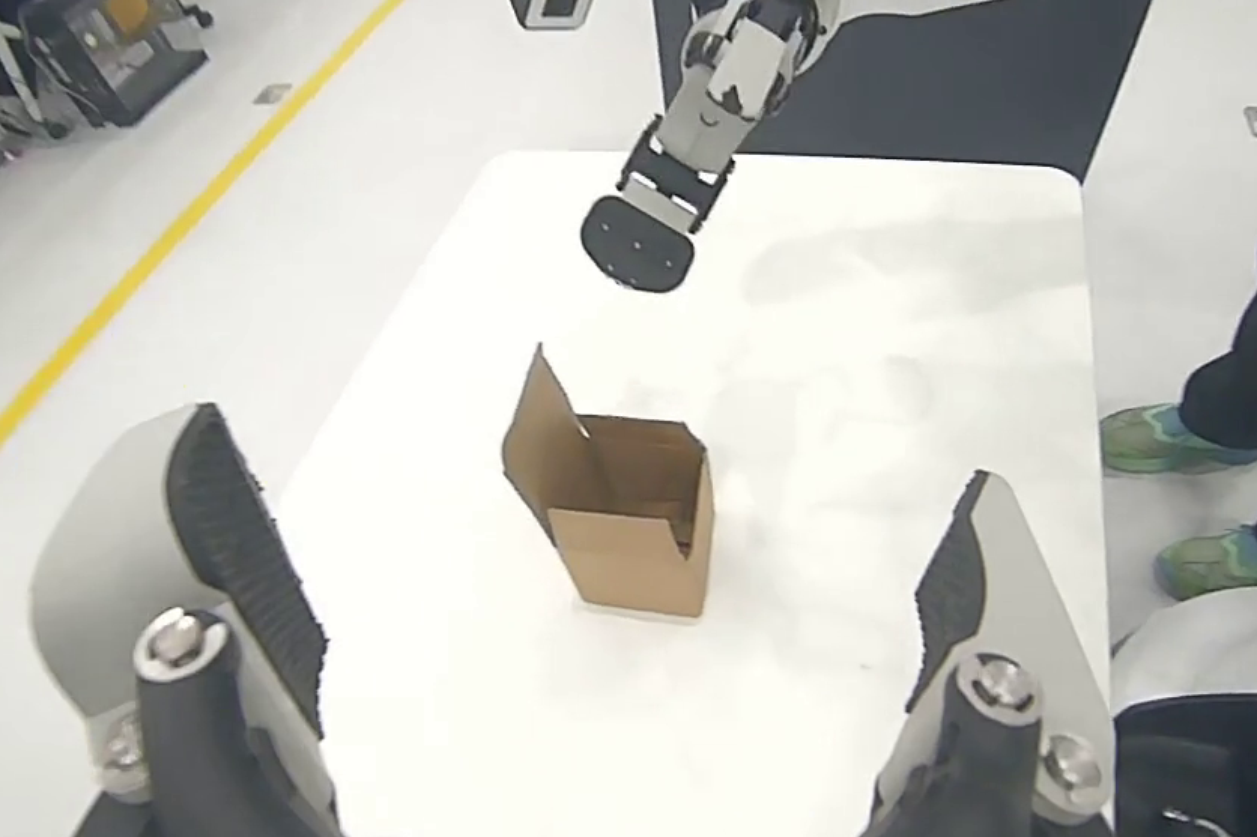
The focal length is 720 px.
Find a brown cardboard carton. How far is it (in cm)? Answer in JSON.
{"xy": [620, 490], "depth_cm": 50.2}
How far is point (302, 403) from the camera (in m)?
1.62
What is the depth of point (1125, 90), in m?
1.74
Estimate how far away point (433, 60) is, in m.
2.46
